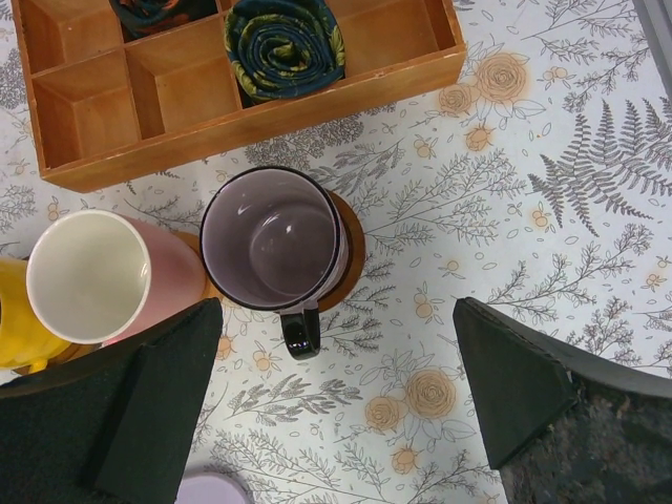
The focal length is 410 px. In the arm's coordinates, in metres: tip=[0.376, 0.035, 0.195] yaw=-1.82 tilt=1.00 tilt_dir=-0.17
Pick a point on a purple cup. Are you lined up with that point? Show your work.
Purple cup: at (274, 244)
Going straight down, the gripper lands at: (367, 307)
Offset right in the image ≈ -0.075 m
Offset up in the image ≈ 0.051 m
Image right, in the arm's axes = (cos(yaw), sin(yaw)) = (cos(-1.82), sin(-1.82)) = (-0.247, -0.969)
Image up, in the arm's axes = (-sin(yaw), cos(yaw)) = (0.969, -0.247)
Move = offset right * image right + offset up * image up = -0.075 * (-0.247, -0.969) + 0.051 * (0.969, -0.247) = (0.068, 0.060) m
Target = tip + move = (0.376, 0.035) + (0.068, 0.060) = (0.444, 0.095) m
Distance to move = sqrt(0.068^2 + 0.060^2) = 0.091 m
Lined up (within 0.02 m)? 0.091 >= 0.02, so no
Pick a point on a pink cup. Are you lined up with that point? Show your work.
Pink cup: at (108, 275)
Going straight down, the gripper lands at: (367, 307)
Offset right in the image ≈ -0.195 m
Offset up in the image ≈ 0.024 m
Image right, in the arm's axes = (cos(yaw), sin(yaw)) = (cos(-1.82), sin(-1.82)) = (-0.247, -0.969)
Image up, in the arm's axes = (-sin(yaw), cos(yaw)) = (0.969, -0.247)
Move = offset right * image right + offset up * image up = -0.195 * (-0.247, -0.969) + 0.024 * (0.969, -0.247) = (0.071, 0.183) m
Target = tip + move = (0.376, 0.035) + (0.071, 0.183) = (0.447, 0.218) m
Distance to move = sqrt(0.071^2 + 0.183^2) = 0.196 m
Lined up (within 0.02 m)? 0.196 >= 0.02, so no
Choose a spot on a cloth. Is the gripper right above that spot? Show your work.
Cloth: at (286, 49)
Going straight down, the gripper lands at: (367, 307)
Offset right in the image ≈ -0.060 m
Offset up in the image ≈ 0.200 m
Image right, in the arm's axes = (cos(yaw), sin(yaw)) = (cos(-1.82), sin(-1.82)) = (-0.247, -0.969)
Image up, in the arm's axes = (-sin(yaw), cos(yaw)) = (0.969, -0.247)
Move = offset right * image right + offset up * image up = -0.060 * (-0.247, -0.969) + 0.200 * (0.969, -0.247) = (0.209, 0.009) m
Target = tip + move = (0.376, 0.035) + (0.209, 0.009) = (0.585, 0.044) m
Distance to move = sqrt(0.209^2 + 0.009^2) = 0.209 m
Lined up (within 0.02 m)? 0.209 >= 0.02, so no
